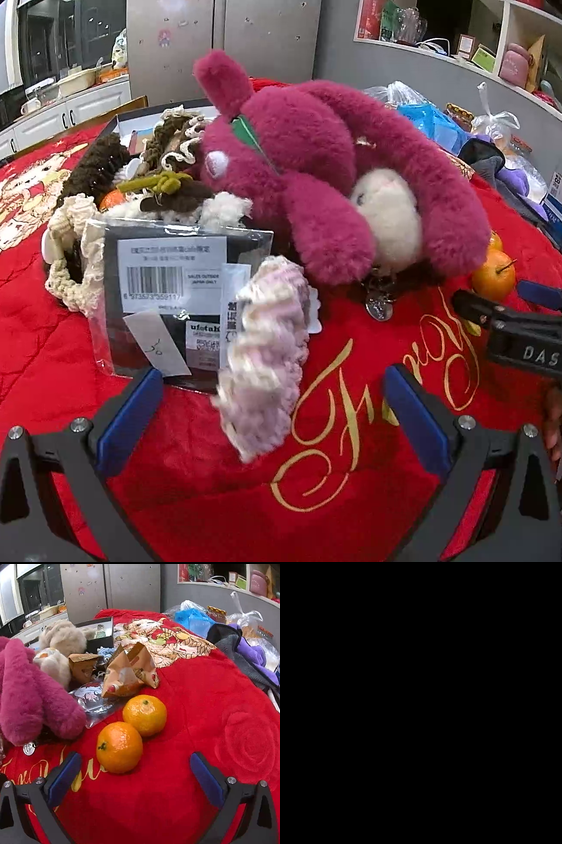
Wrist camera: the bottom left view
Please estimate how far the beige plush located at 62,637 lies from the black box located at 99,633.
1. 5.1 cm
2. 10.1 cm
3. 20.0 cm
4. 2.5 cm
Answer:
3.
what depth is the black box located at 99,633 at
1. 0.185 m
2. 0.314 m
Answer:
2.
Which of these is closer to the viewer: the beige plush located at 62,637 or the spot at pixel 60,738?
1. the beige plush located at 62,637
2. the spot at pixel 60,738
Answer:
2.
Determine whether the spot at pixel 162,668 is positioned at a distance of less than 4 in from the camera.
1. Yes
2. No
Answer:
2.
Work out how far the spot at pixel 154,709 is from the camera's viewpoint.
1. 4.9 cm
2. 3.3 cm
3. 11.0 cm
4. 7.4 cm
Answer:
3.
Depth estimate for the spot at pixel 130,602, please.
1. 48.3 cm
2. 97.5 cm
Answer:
2.
